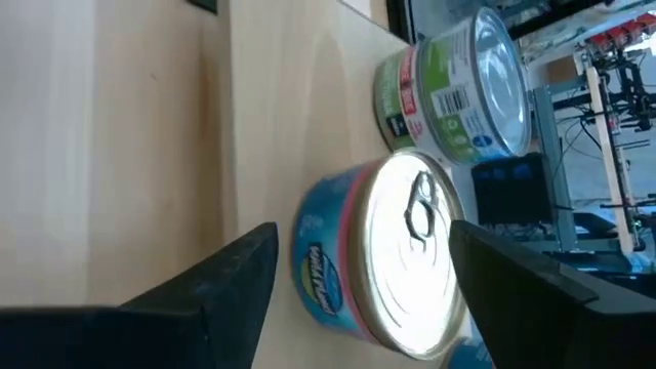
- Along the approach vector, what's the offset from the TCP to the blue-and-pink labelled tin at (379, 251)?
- around 8mm
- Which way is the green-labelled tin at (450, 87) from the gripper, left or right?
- right
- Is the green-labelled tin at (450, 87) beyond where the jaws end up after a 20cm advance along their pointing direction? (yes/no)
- no
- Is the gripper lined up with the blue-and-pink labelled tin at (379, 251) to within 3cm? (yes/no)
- yes
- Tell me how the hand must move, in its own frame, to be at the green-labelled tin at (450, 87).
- 52mm to the right / 42mm up / 80mm forward
